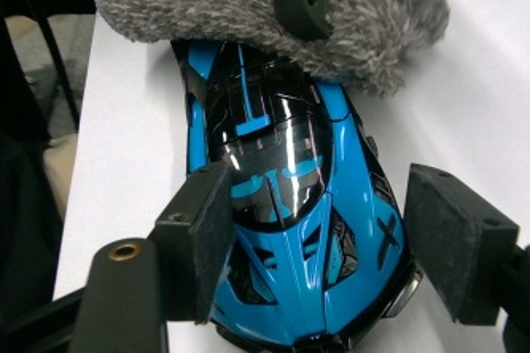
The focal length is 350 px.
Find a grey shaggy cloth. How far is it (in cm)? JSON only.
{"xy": [156, 5], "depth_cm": 14.0}
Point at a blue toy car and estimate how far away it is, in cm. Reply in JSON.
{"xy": [323, 275], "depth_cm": 8.2}
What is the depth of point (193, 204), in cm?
7.0
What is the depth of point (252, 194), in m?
0.094
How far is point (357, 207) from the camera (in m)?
0.086
